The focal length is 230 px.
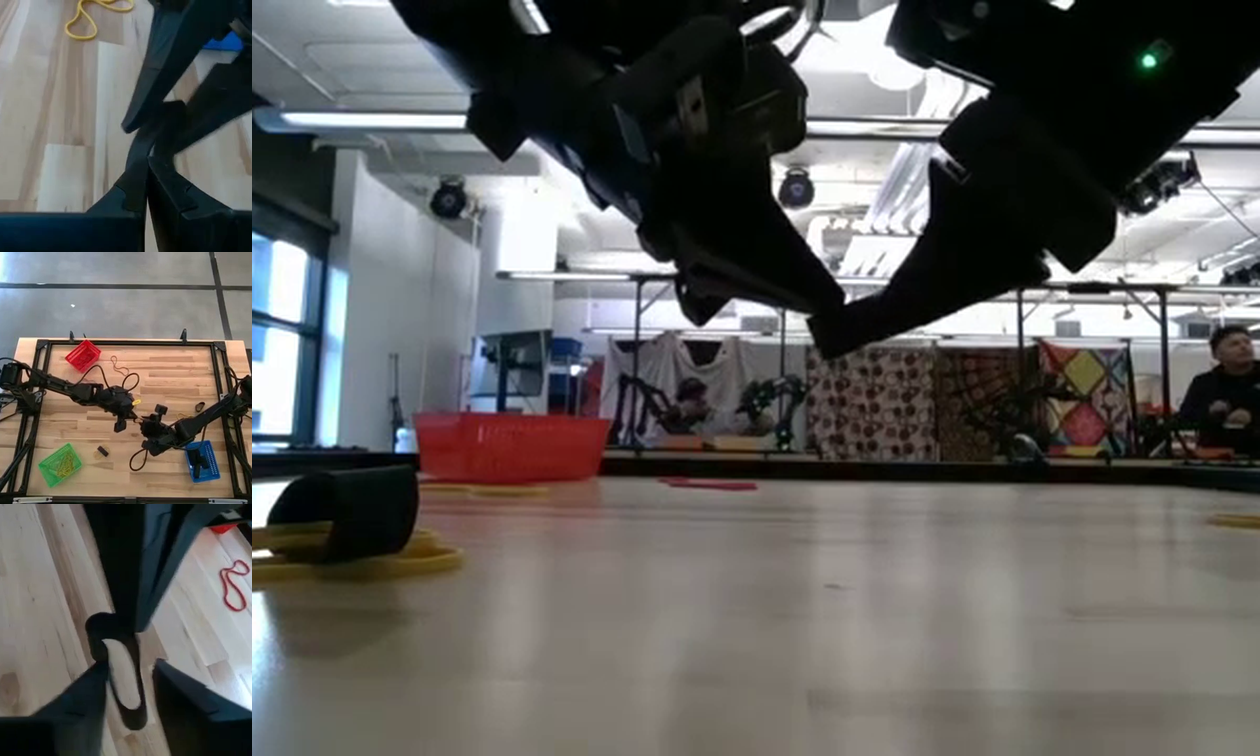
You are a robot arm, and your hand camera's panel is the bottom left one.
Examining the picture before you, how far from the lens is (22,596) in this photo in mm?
199

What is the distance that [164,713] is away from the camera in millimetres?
88

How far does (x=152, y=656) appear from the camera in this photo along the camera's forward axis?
23.1 centimetres

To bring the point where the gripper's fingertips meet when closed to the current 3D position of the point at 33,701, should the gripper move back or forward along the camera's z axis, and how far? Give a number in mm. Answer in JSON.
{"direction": "forward", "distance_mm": 54}

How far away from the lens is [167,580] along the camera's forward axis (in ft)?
0.342

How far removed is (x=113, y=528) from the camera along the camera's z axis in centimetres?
9.4

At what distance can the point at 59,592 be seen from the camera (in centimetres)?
21.9

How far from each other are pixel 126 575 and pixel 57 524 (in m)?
0.211

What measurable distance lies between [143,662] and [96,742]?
154 millimetres

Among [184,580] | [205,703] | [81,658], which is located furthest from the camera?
[184,580]

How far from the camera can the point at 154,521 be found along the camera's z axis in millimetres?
87

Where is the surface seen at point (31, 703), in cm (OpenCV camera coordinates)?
(-7.0, 5.4, 16.2)

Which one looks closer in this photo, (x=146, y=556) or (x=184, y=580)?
(x=146, y=556)

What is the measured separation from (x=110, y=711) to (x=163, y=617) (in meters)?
0.126

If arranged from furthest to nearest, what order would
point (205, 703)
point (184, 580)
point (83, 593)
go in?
point (184, 580) > point (83, 593) > point (205, 703)

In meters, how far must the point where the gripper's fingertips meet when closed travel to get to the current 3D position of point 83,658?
0.097

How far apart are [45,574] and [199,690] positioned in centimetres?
19.6

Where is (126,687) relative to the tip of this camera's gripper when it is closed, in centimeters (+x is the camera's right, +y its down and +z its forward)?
(-0.3, 3.2, 9.1)

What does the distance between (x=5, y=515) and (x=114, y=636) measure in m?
0.214

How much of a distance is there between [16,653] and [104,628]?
97mm

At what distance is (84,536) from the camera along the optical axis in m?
0.272

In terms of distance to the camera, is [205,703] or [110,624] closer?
[205,703]

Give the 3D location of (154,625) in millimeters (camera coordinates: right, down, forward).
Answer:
(31, -5, 252)

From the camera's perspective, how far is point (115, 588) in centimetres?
10.3

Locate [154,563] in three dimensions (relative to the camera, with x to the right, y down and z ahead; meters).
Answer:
(0.012, -0.028, 0.095)

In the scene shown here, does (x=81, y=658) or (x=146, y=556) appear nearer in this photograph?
(x=146, y=556)

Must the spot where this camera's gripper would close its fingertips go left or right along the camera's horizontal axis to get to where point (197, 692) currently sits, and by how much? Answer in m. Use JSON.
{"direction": "right", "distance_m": 0.019}
